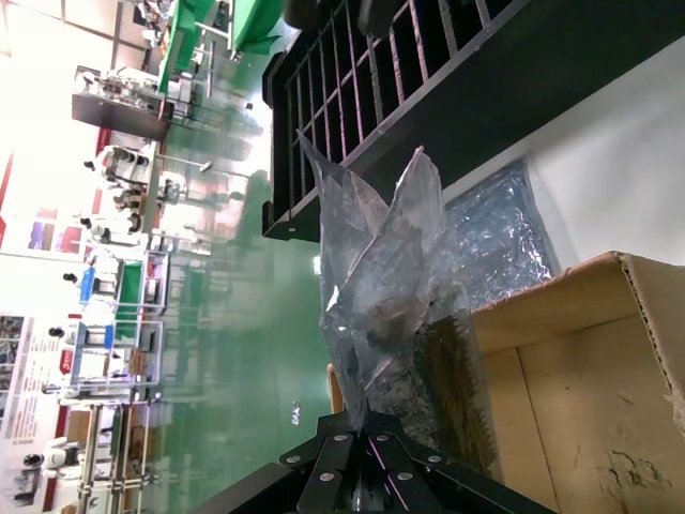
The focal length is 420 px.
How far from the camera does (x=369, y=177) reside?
520mm

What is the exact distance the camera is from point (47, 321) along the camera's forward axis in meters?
6.264

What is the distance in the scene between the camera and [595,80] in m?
0.380

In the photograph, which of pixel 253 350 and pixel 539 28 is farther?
pixel 253 350

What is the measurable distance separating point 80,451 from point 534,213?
693.8 centimetres

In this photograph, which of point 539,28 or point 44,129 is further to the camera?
point 44,129

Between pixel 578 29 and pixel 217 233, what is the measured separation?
456.9 centimetres

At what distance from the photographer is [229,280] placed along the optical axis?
4.092 meters

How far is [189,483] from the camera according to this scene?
165.40 inches

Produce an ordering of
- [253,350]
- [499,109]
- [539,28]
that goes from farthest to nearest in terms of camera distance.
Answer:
[253,350], [499,109], [539,28]

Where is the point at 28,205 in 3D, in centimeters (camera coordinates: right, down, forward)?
(-482.9, -77.4, 644.0)

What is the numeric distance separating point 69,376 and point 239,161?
4101 mm

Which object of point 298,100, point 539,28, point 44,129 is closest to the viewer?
point 539,28

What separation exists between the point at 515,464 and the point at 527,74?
375mm

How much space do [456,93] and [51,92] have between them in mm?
8280

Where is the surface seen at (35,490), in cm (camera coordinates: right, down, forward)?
(-420.5, 326.5, 575.4)

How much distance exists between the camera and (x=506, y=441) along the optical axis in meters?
0.433

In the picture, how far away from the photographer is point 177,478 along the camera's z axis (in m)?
4.604

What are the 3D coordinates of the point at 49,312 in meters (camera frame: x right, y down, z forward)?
(-4.395, 0.866, 6.300)

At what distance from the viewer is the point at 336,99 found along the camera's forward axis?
1.998 feet

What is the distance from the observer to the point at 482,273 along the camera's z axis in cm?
48.5

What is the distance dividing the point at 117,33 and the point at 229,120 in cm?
399.6
